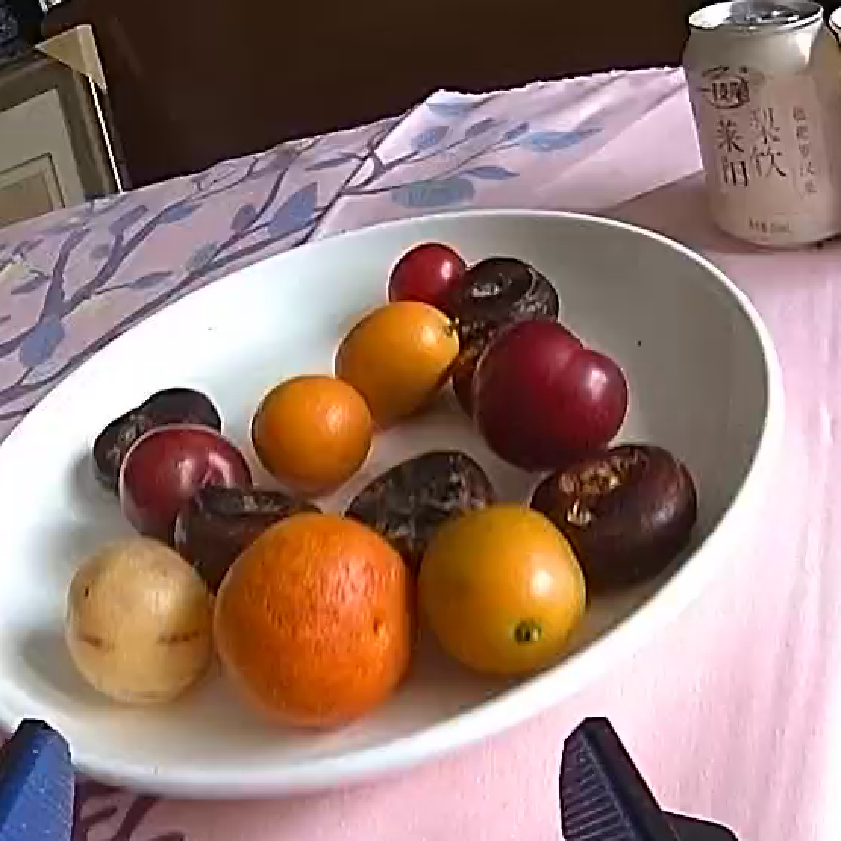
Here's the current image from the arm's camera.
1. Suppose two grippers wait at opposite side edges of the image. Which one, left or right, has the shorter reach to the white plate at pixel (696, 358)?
right
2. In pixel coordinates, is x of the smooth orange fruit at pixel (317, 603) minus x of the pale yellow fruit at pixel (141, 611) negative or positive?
positive
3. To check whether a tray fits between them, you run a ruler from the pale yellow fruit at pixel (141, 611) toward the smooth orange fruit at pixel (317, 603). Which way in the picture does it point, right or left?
right
